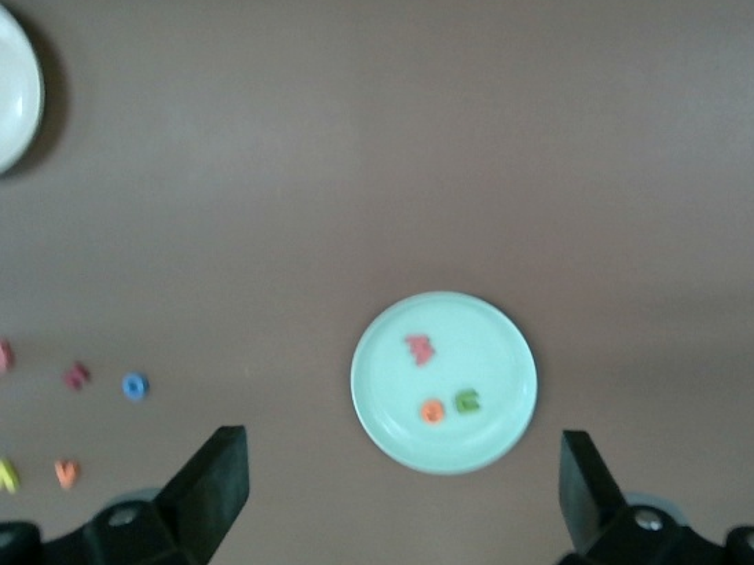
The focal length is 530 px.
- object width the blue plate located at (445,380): 20 cm
